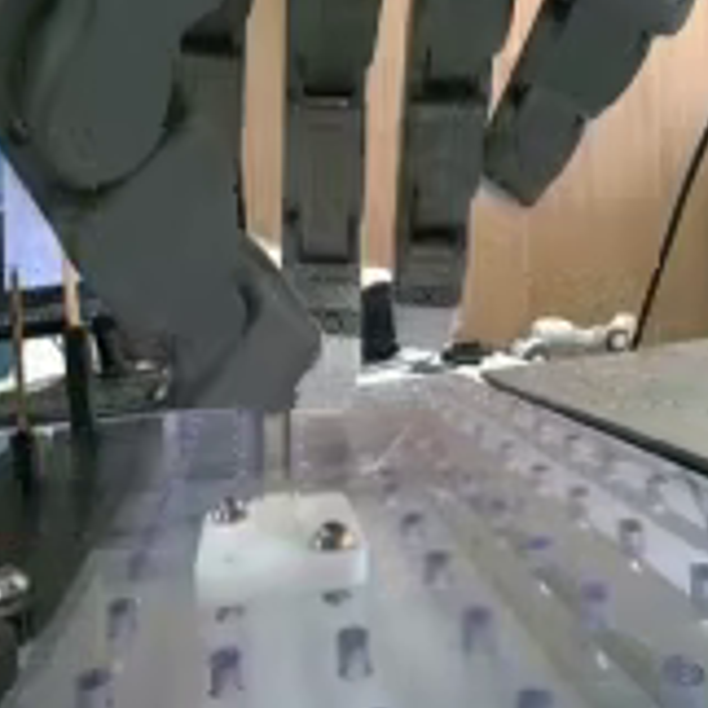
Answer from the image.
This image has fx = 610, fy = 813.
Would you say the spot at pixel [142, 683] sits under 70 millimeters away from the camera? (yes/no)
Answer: No.
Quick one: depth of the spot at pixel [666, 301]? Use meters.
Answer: Roughly 3.011 meters.
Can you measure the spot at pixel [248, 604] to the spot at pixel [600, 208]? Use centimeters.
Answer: Roughly 310.4 centimeters.
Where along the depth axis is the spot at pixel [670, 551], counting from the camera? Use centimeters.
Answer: Roughly 14.2 centimeters.
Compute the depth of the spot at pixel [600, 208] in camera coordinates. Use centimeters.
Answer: Roughly 294.1 centimeters.
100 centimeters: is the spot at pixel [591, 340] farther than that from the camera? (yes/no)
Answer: Yes.
